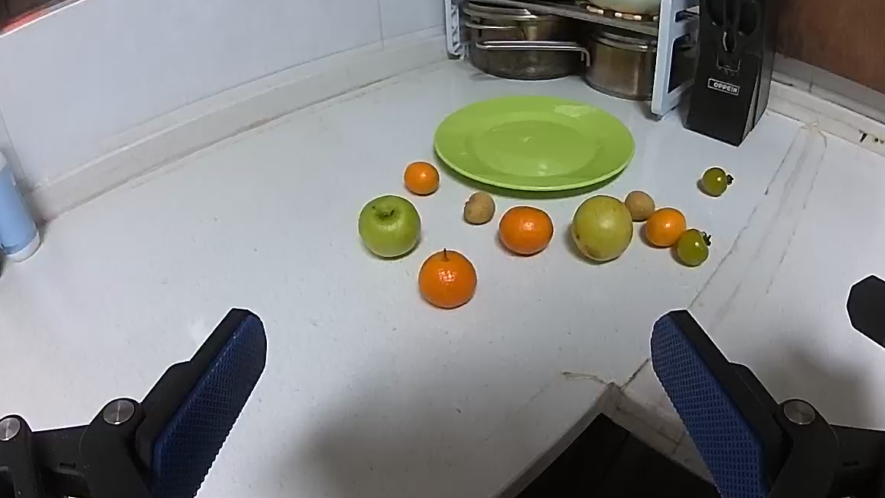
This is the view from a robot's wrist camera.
the green apple @ (389, 225)_width - 4.8 centimeters
distance from camera to the green plate @ (508, 142) - 52.8 centimeters
the black knife block @ (736, 36) camera range - 45.2 centimeters
